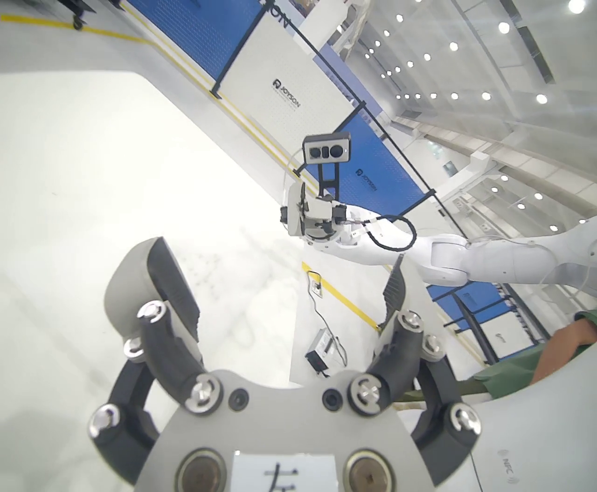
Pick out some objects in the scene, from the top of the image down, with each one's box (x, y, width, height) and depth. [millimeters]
- blue partition panel: [129, 0, 132, 79]; 2241 mm
- white partition panel: [221, 16, 132, 138]; 2493 mm
- blue partition panel: [324, 117, 100, 98]; 2993 mm
- blue partition panel: [427, 282, 86, 47]; 3109 mm
- white partition panel: [481, 312, 51, 47]; 3968 mm

